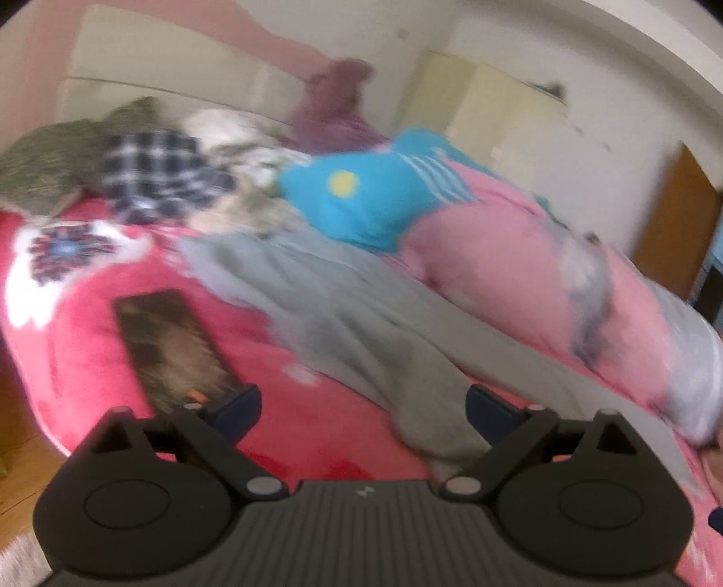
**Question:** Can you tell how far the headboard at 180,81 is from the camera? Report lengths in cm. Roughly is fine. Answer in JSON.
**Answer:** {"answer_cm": 65}

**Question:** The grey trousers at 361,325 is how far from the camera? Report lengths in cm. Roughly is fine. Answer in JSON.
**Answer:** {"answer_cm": 39}

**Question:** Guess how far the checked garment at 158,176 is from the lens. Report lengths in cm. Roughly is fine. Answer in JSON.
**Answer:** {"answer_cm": 50}

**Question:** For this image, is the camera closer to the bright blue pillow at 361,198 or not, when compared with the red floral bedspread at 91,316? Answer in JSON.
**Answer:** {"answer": false}

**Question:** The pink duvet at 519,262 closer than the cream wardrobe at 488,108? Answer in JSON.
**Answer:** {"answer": true}

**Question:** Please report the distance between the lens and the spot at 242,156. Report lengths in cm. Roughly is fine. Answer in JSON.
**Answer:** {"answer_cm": 75}

